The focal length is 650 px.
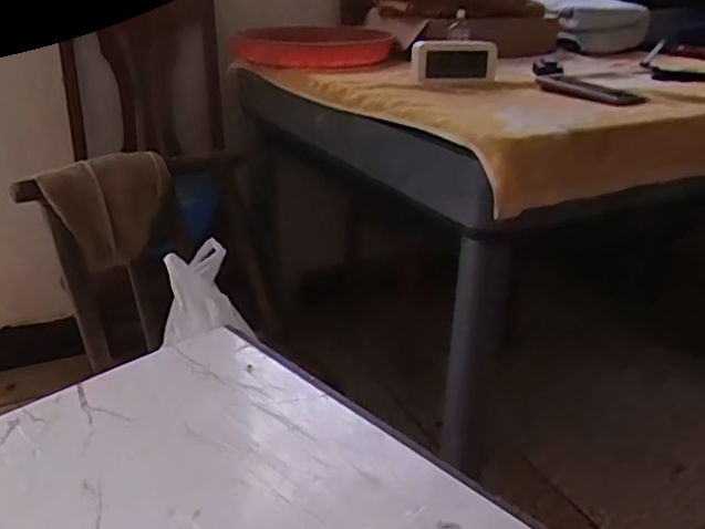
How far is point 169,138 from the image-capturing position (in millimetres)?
1612

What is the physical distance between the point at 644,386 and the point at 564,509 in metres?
0.356

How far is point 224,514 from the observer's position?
0.459 meters

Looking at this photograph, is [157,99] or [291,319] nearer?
[157,99]

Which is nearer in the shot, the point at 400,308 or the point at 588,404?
the point at 588,404

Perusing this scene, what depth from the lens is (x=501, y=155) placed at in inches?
30.21

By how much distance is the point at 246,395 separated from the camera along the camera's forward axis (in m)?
0.577

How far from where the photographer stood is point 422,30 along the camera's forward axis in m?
1.436

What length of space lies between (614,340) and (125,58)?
50.39 inches

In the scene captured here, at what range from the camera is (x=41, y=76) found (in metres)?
1.484

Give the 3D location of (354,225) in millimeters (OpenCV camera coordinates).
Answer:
(6, -104, 1705)

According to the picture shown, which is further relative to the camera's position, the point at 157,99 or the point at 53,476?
the point at 157,99

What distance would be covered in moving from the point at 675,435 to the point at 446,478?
110.9 centimetres

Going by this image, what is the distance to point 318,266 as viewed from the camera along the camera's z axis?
1787 mm

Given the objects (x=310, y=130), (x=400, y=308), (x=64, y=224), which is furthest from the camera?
(x=400, y=308)

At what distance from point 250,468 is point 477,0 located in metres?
1.177

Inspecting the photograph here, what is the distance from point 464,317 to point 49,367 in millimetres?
1240

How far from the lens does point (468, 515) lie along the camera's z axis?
46.2 centimetres

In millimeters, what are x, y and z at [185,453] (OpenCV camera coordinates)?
(-133, 150, 514)

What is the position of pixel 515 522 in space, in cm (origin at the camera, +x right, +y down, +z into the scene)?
(11.5, 18.2, 45.5)

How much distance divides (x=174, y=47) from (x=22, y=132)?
41.1cm

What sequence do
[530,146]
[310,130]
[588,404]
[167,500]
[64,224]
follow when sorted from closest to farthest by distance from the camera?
[167,500], [530,146], [64,224], [310,130], [588,404]

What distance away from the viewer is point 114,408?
21.94 inches
